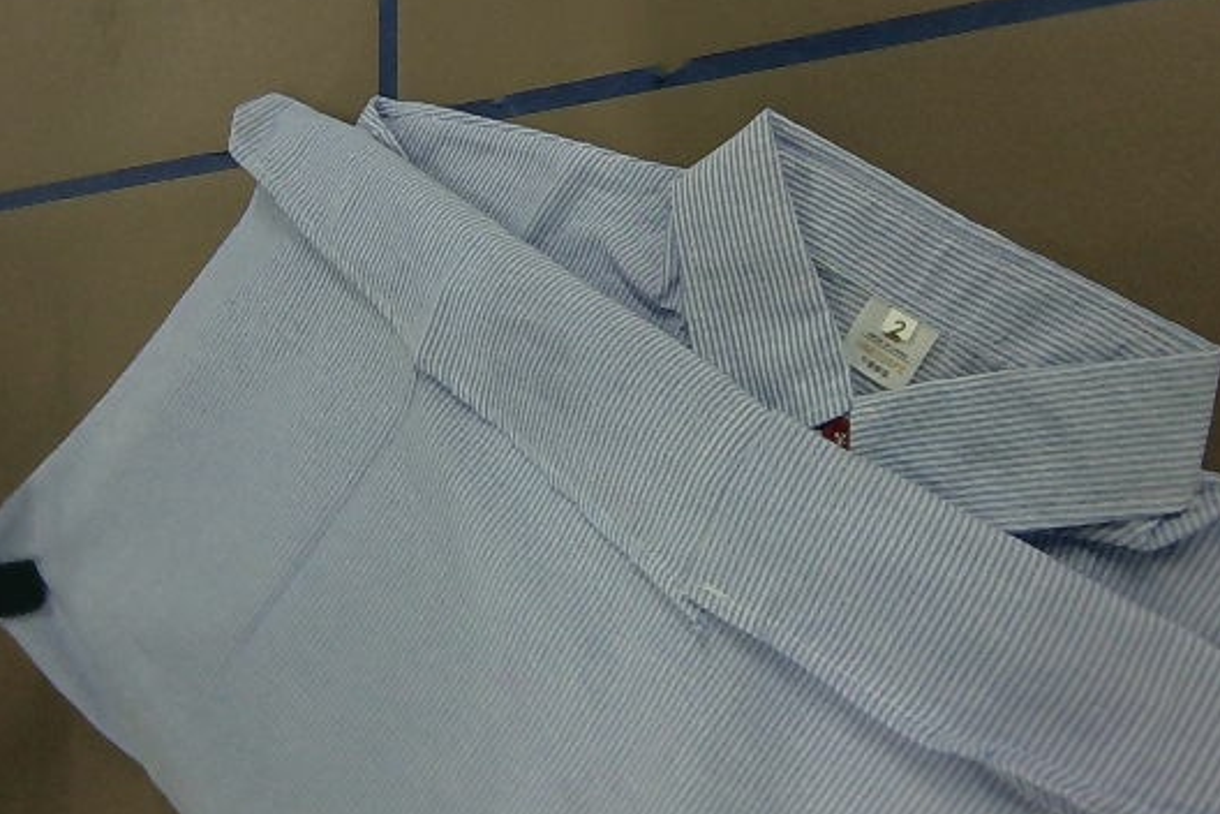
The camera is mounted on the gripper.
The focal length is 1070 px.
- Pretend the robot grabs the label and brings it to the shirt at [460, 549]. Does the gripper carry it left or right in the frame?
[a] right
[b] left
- [b]
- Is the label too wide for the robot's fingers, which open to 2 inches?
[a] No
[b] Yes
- [a]
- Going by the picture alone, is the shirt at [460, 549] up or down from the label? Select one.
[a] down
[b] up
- [a]
